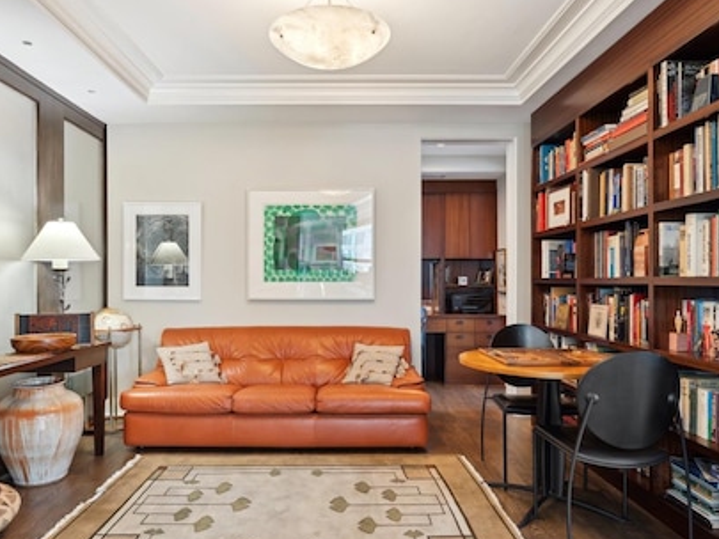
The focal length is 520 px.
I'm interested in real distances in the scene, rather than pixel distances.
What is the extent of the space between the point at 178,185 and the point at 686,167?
12.4 ft

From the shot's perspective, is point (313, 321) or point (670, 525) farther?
point (313, 321)

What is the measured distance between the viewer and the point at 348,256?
4.59 metres

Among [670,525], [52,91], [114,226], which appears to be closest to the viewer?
[670,525]

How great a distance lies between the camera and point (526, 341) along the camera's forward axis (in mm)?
3478

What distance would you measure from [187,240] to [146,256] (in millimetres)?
394

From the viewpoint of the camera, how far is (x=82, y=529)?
237 cm

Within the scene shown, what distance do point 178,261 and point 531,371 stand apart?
3282 mm

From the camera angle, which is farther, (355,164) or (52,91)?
(355,164)

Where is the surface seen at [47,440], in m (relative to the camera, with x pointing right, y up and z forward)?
(-1.81, -0.99, 2.87)

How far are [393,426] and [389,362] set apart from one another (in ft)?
1.80

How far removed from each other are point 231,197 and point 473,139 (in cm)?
224

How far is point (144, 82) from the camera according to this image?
3891mm

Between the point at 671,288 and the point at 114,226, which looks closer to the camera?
the point at 671,288

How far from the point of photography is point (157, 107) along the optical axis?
13.5ft

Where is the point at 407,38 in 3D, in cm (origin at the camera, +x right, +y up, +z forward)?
(30, 149, 342)

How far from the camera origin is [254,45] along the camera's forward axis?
11.3ft

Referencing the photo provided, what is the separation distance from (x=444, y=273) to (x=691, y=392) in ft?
14.5

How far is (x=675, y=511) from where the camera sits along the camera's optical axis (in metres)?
2.54

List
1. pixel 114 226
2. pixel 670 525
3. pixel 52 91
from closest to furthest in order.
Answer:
pixel 670 525, pixel 52 91, pixel 114 226

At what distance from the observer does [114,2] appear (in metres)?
2.95

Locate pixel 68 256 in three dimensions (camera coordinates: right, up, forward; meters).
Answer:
(-1.89, 0.08, 3.25)

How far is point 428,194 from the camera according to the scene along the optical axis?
6.95m
